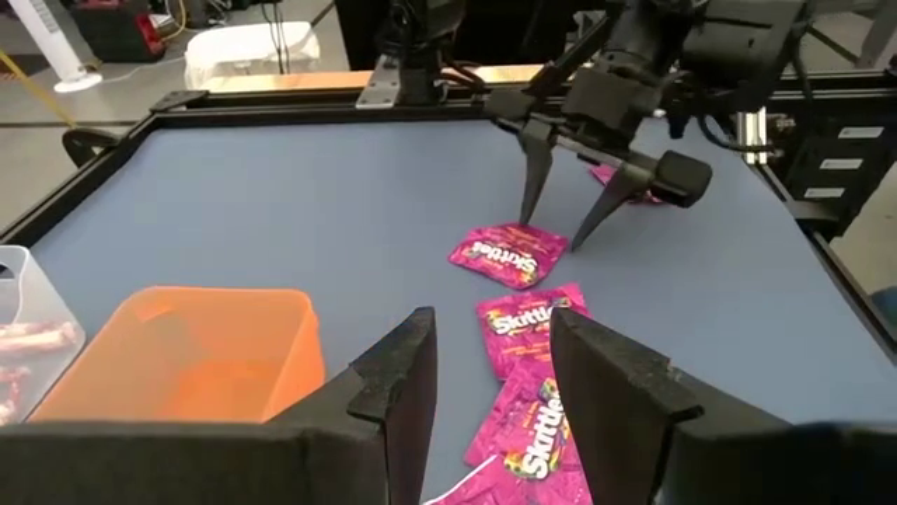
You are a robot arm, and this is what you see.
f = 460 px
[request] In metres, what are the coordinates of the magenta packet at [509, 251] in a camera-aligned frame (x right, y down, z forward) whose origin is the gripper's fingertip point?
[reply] 0.039, -0.023, 0.277
